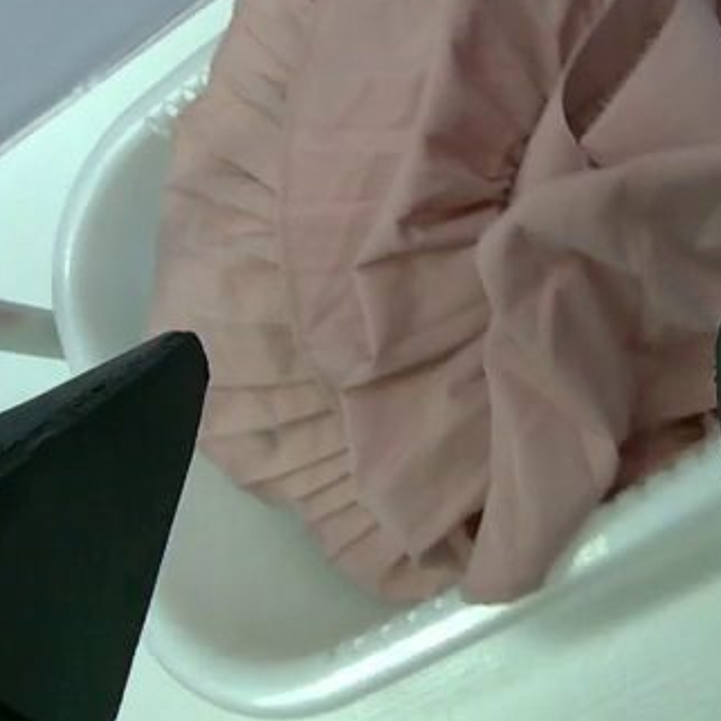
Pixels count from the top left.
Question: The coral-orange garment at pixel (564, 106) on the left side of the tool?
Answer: no

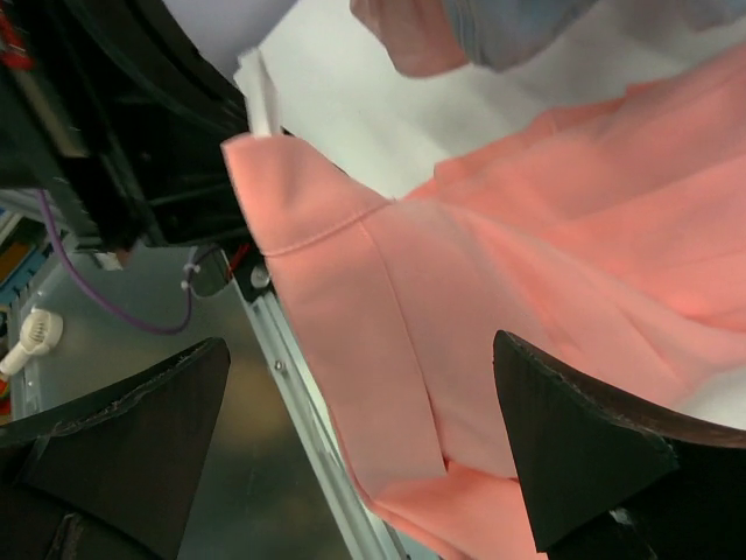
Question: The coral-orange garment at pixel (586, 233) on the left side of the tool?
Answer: no

